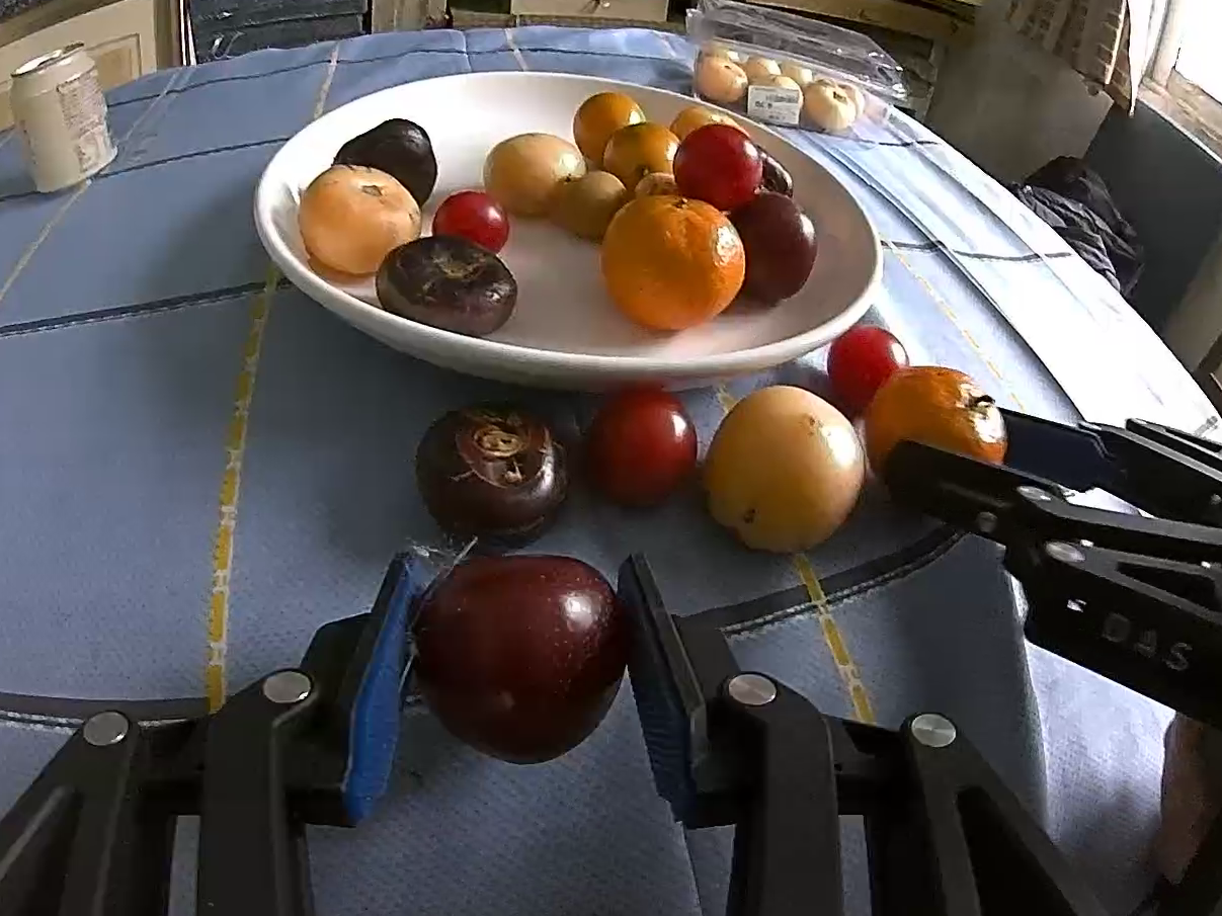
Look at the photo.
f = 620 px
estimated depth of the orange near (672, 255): 0.184 m
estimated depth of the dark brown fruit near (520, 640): 0.097 m
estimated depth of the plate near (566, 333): 0.206 m
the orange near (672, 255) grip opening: 0.046 m
